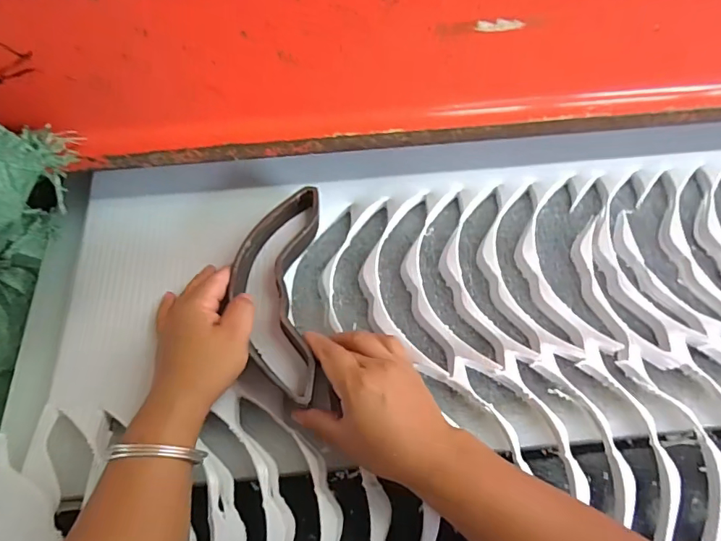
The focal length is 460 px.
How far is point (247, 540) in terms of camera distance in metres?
0.370

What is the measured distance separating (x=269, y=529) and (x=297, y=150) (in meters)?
0.334

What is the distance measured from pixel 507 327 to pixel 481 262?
0.071 metres

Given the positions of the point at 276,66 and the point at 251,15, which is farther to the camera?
the point at 276,66

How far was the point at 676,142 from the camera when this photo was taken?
0.601m

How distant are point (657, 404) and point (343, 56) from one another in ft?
1.365

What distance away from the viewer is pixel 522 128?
0.466 meters

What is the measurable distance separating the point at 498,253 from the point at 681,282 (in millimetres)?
183

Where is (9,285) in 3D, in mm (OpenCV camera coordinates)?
(-364, 15, 480)

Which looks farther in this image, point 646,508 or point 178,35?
point 646,508

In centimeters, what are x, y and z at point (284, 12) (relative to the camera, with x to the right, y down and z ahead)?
(-6.0, -20.1, 36.1)

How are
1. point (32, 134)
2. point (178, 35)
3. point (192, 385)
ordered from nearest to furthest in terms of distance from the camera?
point (192, 385), point (178, 35), point (32, 134)

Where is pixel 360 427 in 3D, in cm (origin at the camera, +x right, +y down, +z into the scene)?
(0.0, 11.4, 33.5)

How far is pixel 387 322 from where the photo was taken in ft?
1.424

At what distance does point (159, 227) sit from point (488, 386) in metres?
0.373

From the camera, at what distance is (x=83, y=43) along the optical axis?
1.220 feet

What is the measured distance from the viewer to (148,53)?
1.253ft

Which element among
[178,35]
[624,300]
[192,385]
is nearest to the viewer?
[192,385]

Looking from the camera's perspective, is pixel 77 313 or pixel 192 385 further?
pixel 77 313

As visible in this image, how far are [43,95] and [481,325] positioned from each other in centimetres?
44.9

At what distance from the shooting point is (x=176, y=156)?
45.3 cm

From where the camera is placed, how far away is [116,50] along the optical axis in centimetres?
37.8

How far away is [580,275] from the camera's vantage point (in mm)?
472
